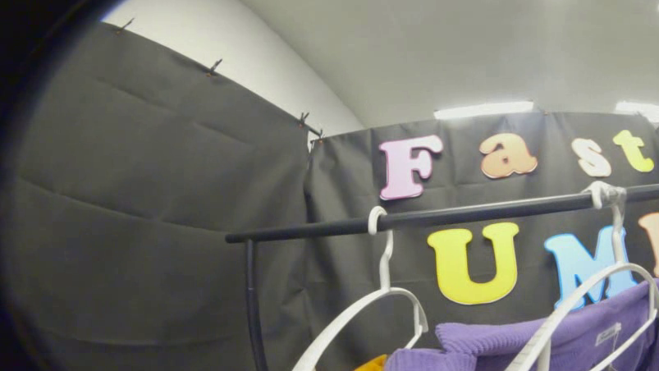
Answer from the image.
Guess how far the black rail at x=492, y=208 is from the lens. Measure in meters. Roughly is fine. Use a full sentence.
The camera sees the black rail at x=492, y=208 at a depth of 0.21 meters.
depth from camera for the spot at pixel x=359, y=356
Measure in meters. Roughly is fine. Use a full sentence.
Looking through the camera, the spot at pixel x=359, y=356 is about 0.76 meters away.
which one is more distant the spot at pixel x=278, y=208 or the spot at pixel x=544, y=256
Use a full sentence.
Out of the spot at pixel x=278, y=208 and the spot at pixel x=544, y=256, the one further from the camera is the spot at pixel x=278, y=208.
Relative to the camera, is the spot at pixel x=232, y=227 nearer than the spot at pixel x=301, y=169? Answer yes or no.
yes
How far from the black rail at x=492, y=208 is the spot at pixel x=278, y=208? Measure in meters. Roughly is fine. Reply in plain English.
Straight-line distance, the spot at pixel x=278, y=208 to the black rail at x=492, y=208: 0.93 meters.
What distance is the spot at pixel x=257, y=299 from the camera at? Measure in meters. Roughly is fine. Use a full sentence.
Seen from the camera, the spot at pixel x=257, y=299 lies at a depth of 0.34 meters.
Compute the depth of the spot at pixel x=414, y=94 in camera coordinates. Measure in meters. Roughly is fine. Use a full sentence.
The distance between the lens and the spot at pixel x=414, y=94 is 2.39 meters.
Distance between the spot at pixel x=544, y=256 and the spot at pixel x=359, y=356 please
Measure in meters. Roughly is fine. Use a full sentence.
A string stretched from the spot at pixel x=544, y=256 to the spot at pixel x=359, y=356 would measure 0.78 meters.
